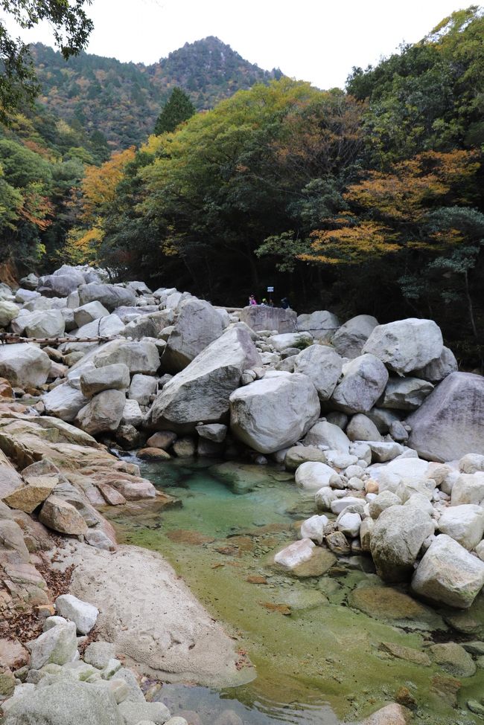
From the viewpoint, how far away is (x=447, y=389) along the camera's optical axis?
11297 mm

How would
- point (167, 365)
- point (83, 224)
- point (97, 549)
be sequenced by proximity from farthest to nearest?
point (83, 224) → point (167, 365) → point (97, 549)

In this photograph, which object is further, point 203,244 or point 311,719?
point 203,244

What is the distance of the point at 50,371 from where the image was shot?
1464 centimetres

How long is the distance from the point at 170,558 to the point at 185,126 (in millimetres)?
26074

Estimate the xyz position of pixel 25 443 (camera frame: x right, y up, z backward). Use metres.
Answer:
(-3.69, -1.38, -7.81)

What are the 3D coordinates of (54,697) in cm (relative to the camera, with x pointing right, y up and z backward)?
(-111, -198, -271)

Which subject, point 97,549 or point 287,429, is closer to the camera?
point 97,549

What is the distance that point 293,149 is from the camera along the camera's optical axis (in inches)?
758

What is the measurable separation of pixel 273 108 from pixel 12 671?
23.3 m

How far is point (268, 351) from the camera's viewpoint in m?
14.7

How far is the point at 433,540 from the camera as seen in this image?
5543mm

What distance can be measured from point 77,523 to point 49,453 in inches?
104

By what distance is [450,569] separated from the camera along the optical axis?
16.6ft

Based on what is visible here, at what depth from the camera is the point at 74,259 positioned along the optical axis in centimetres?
3734

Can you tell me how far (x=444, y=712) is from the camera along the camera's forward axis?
368 centimetres

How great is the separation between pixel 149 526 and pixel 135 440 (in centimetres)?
446

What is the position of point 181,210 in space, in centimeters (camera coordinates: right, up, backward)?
(-335, 839, -2531)

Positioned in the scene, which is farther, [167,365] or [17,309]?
[17,309]

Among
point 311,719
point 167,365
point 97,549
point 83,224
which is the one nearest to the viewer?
point 311,719

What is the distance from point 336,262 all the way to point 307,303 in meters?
6.05

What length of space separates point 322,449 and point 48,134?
49.1 meters

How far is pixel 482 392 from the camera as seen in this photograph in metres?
10.9
